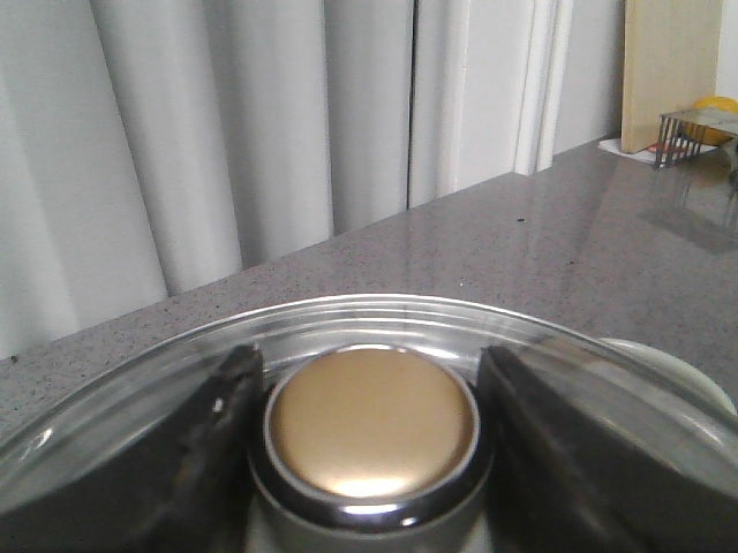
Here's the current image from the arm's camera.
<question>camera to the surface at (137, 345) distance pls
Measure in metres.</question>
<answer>About 0.436 m.</answer>
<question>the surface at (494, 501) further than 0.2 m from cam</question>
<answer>No.</answer>
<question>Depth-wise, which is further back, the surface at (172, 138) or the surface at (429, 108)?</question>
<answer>The surface at (429, 108).</answer>
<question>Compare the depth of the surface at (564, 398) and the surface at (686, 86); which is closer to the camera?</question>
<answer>The surface at (564, 398).</answer>
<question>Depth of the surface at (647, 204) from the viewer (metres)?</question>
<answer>About 0.683 m.</answer>
